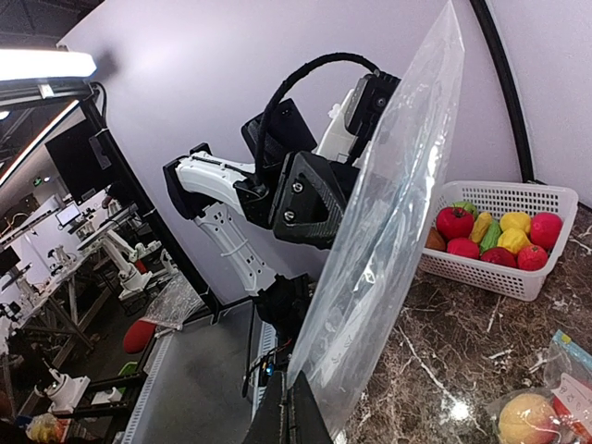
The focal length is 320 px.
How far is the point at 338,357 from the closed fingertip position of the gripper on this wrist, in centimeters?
1.8

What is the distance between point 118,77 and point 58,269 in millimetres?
3776

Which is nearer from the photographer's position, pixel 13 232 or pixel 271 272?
pixel 271 272

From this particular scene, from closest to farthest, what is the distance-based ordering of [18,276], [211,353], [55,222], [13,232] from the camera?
[211,353]
[18,276]
[13,232]
[55,222]

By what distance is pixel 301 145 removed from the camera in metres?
0.312

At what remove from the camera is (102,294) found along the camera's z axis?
11.803 ft

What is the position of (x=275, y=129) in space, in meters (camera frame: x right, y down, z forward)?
(-0.012, -0.091, 0.302)

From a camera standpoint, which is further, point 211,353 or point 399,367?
point 211,353

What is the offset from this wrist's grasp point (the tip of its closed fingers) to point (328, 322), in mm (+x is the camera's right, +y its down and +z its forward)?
(13, -21, 2)

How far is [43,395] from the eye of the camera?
2.289 feet

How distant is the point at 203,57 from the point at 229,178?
16.00 inches

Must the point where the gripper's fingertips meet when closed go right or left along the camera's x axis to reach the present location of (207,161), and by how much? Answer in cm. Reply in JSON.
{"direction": "left", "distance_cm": 12.7}

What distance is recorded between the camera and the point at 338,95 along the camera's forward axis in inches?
27.01

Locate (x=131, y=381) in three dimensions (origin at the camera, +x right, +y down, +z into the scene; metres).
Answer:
(-0.440, 0.449, 0.746)

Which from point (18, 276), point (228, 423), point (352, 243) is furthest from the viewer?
point (18, 276)

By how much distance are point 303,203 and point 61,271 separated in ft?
13.658

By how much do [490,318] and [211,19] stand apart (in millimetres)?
836

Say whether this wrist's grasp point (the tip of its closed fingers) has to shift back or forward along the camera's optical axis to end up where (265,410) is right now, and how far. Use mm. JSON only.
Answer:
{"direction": "back", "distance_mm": 23}

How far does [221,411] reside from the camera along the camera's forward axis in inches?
22.00

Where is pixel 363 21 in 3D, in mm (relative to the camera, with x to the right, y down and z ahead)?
(174, -462, 615)

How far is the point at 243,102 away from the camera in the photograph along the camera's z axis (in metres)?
0.691

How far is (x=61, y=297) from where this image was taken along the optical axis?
122.43 inches

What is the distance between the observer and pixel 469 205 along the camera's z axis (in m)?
0.639

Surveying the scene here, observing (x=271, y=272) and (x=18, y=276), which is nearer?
(x=271, y=272)

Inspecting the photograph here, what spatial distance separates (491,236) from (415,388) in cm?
34.2

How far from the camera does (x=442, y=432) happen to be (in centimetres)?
33.8

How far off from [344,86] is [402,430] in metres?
0.688
